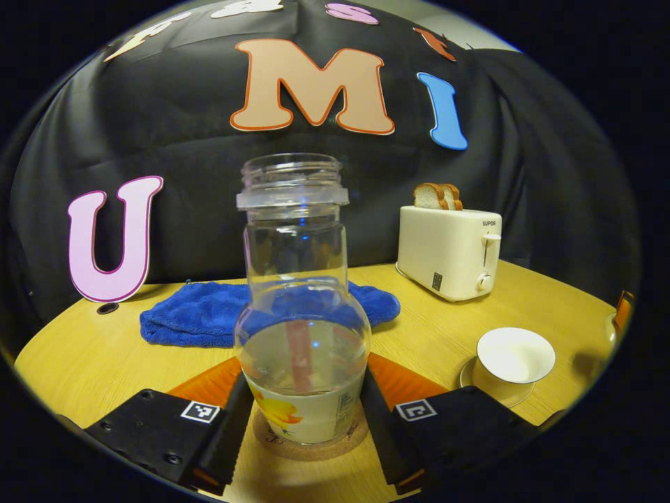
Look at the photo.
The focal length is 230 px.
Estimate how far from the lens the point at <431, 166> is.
48.1cm.
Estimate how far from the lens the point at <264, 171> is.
6.7cm.
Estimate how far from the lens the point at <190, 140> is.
31.5cm.
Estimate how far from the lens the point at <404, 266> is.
46.1cm.
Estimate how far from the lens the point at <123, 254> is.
29.2cm.
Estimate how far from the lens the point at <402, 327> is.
26.0cm.
